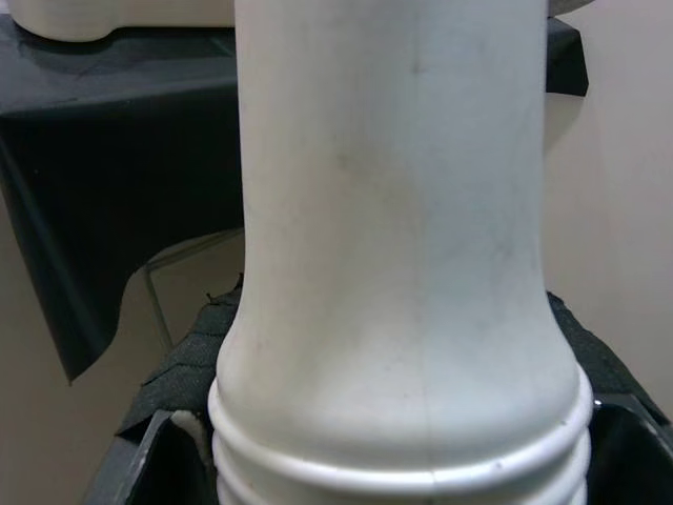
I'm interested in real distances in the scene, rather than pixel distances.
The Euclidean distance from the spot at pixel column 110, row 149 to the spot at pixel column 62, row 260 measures 60mm.
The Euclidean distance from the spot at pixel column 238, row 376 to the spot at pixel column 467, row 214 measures 39mm.
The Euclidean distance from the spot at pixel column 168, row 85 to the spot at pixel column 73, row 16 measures 73mm.
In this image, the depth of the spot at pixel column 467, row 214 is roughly 55mm.
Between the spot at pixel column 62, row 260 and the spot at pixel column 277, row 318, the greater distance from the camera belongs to the spot at pixel column 62, row 260.
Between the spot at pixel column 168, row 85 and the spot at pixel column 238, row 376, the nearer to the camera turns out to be the spot at pixel column 238, row 376.
